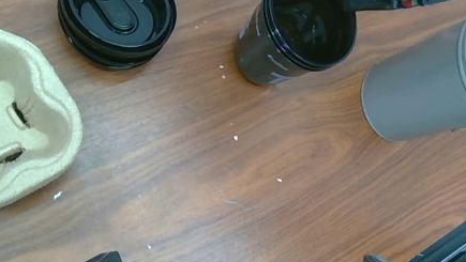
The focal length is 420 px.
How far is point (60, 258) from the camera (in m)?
0.343
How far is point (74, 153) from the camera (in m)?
0.287
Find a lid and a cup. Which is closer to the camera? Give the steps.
Lid: pixel (117, 5), depth ≈ 34.7 cm
Cup: pixel (300, 32), depth ≈ 40.4 cm
Compare the depths: 34.7 < 40.4
Answer: lid
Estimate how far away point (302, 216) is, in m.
0.457
